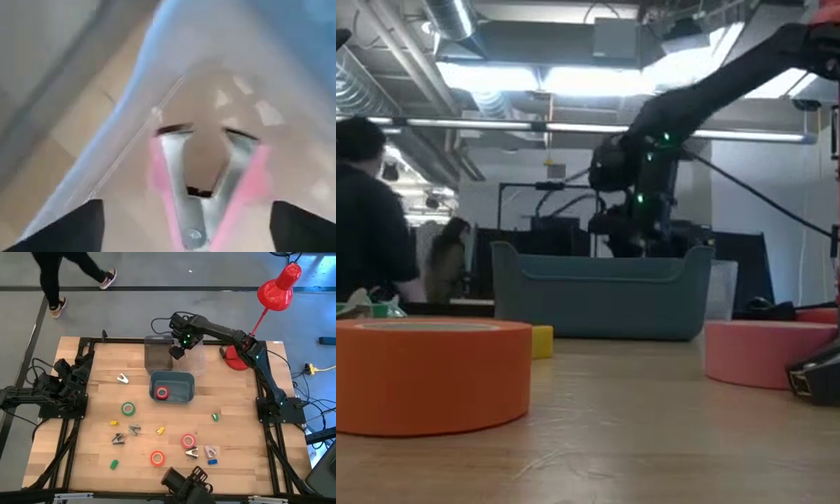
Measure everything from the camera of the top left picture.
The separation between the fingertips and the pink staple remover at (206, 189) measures 4.5 centimeters.
